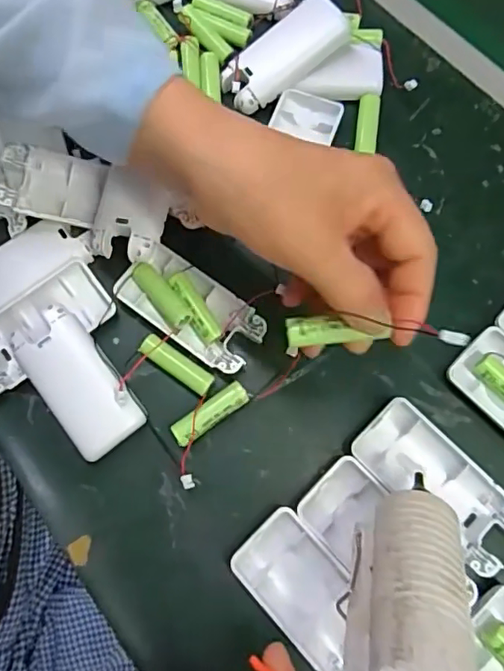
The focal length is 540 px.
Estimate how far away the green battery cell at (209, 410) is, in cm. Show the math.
Edges: (175, 439), (245, 388)
True size: about 5.2 cm
Size in pixels = sqrt((245 - 175)^2 + (439 - 388)^2) = 87 px
Depth = focal length * true size / size in pixels = 540 * 5.2 / 87 = 32.3 cm
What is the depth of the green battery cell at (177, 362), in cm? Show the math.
Edges: (141, 342), (210, 389)
True size: about 5.2 cm
Size in pixels = sqrt((210 - 141)^2 + (389 - 342)^2) = 83 px
Depth = focal length * true size / size in pixels = 540 * 5.2 / 83 = 33.8 cm
